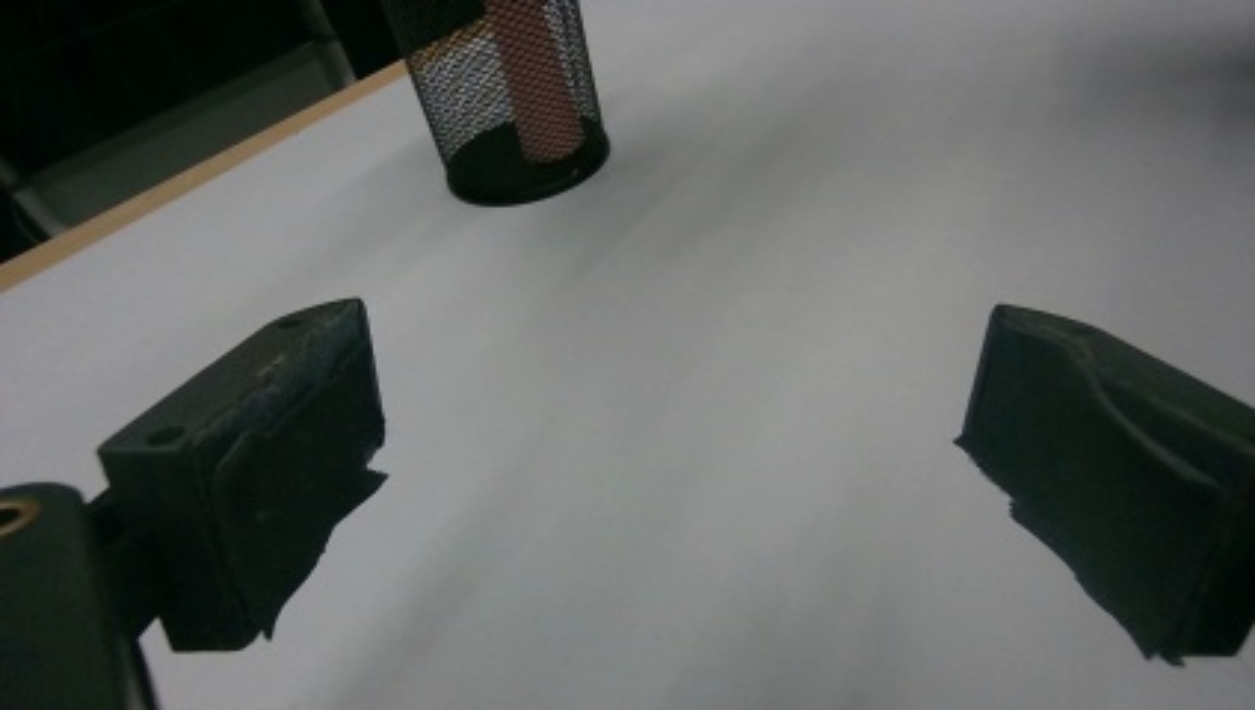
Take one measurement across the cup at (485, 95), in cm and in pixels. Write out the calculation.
Physical size: about 7.5 cm
Opposite edges: (425, 108), (590, 74)
Size in the image = sqrt((590 - 425)^2 + (108 - 74)^2) = 168 px
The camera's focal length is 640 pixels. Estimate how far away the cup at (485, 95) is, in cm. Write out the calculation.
Depth = focal length * physical size / size in the image = 640 * 7.5 / 168 = 28.6 cm
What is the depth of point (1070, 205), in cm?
23.3
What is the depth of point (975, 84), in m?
0.316
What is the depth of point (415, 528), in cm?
17.6
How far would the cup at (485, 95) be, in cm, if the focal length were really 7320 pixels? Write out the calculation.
Depth = focal length * physical size / size in the image = 7320 * 7.5 / 168 = 326.8 cm
